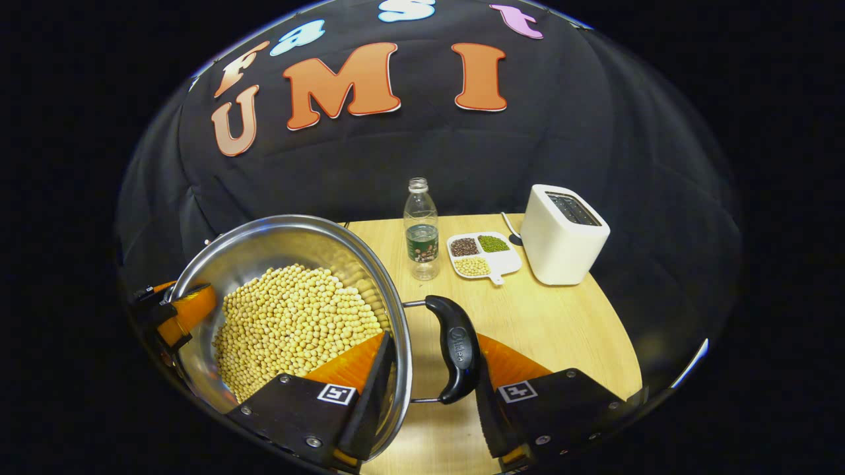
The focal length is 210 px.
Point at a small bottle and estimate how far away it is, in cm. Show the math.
Position in the image: (420, 212)
Opposite edges: (405, 229), (437, 228)
Span in the image = √((437 − 405)² + (229 − 228)²) = 32 px
Real span ≈ 5.4 cm
Distance = focal length × real span ÷ span in the image = 210 × 5.4 ÷ 32 = 35.4 cm
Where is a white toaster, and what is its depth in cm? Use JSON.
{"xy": [564, 231], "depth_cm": 30.5}
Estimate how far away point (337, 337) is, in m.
0.16
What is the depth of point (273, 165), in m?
0.52
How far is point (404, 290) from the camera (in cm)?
42.0
